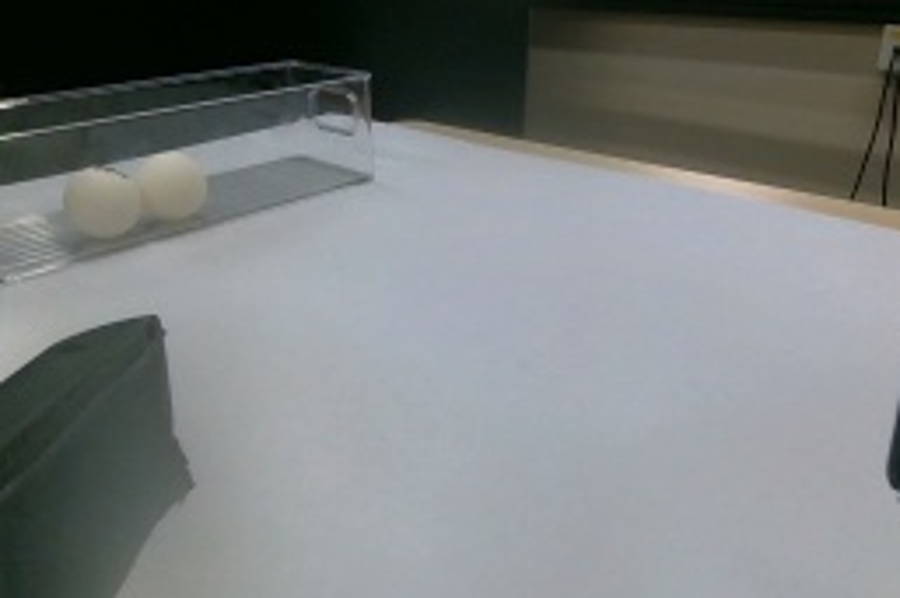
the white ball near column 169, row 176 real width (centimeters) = 3.4
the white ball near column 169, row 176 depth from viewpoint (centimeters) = 41.9
